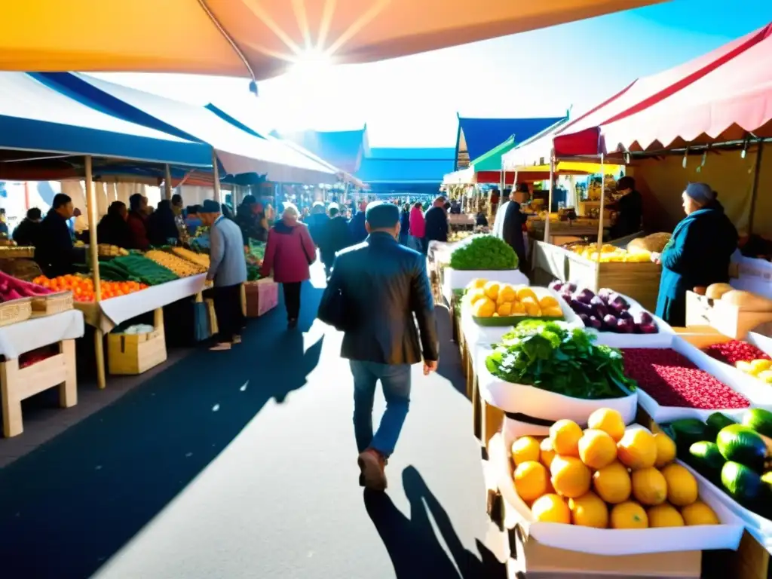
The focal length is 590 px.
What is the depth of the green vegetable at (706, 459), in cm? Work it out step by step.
Opposite edges: (712, 442), (712, 482)
Physical span ≈ 17.7 cm
Span in pixels = 482 - 442 = 40 px
Distance from the camera = focal length × physical span / span in pixels = 590 × 17.7 / 40 = 261.1 cm
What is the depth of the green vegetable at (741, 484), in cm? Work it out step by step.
Opposite edges: (721, 469), (760, 496)
Physical span ≈ 18.9 cm
Span in pixels = √((760 - 721)² + (496 - 469)²) = 47 px
Distance from the camera = focal length × physical span / span in pixels = 590 × 18.9 / 47 = 237.3 cm
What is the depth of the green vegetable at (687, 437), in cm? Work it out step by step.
Opposite edges: (673, 440), (707, 426)
Physical span ≈ 17.2 cm
Span in pixels = √((707 - 673)² + (440 - 426)²) = 37 px
Distance from the camera = focal length × physical span / span in pixels = 590 × 17.2 / 37 = 274.3 cm
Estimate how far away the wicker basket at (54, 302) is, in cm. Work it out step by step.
Opposite edges: (31, 307), (73, 300)
Physical span ≈ 35.7 cm
Span in pixels = √((73 - 31)² + (307 - 300)²) = 43 px
Distance from the camera = focal length × physical span / span in pixels = 590 × 35.7 / 43 = 489.8 cm
